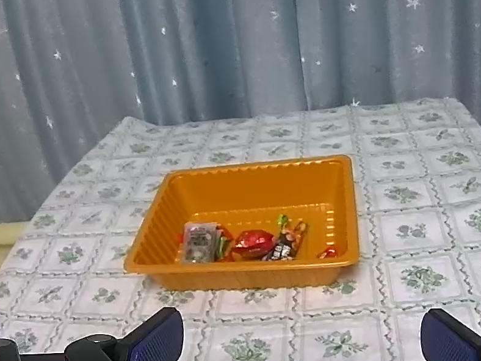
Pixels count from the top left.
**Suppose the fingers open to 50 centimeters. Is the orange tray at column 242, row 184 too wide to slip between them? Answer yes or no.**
No

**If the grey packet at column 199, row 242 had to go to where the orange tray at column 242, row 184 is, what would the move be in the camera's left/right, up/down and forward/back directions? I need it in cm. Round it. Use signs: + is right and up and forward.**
(4, 8, 9)

